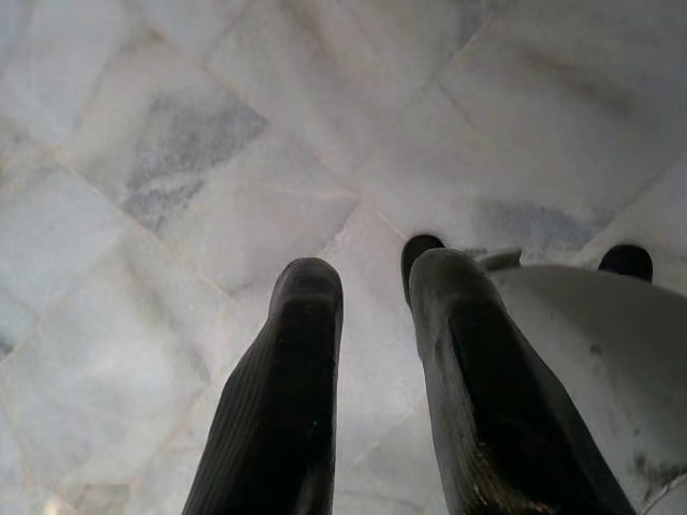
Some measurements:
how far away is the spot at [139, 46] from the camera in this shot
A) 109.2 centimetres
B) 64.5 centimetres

B

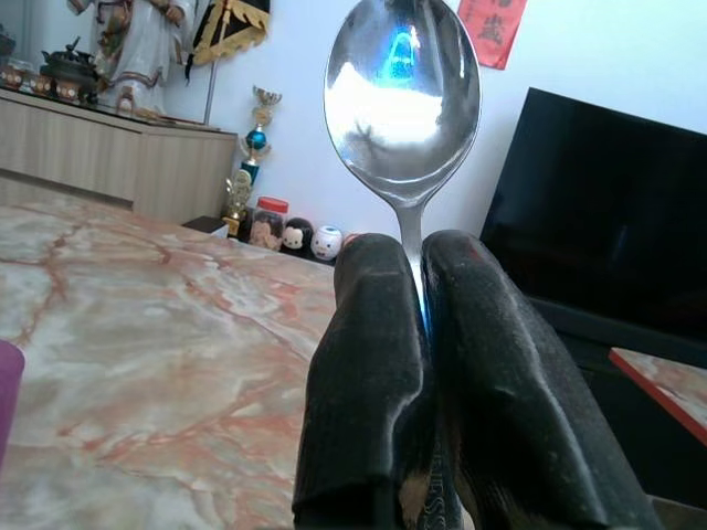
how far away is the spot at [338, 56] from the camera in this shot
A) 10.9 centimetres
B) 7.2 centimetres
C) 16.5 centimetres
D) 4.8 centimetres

A

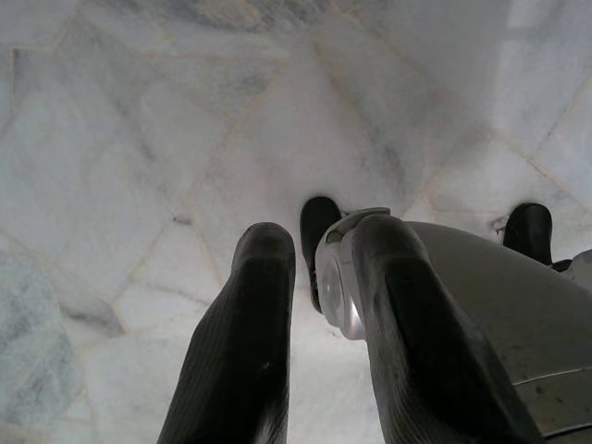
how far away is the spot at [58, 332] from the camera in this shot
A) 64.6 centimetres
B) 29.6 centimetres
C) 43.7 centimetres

A

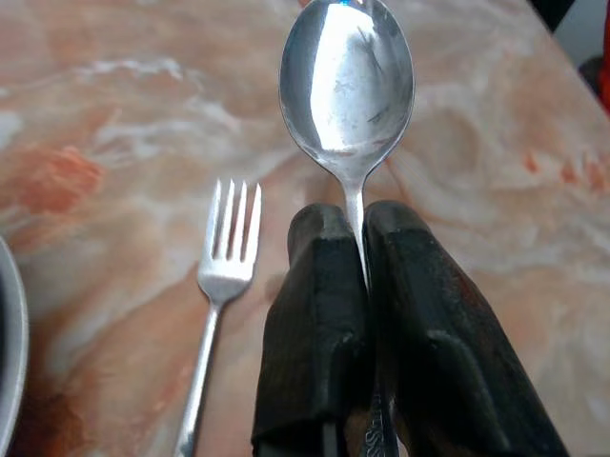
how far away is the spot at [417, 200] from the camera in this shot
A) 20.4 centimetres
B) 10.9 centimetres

A

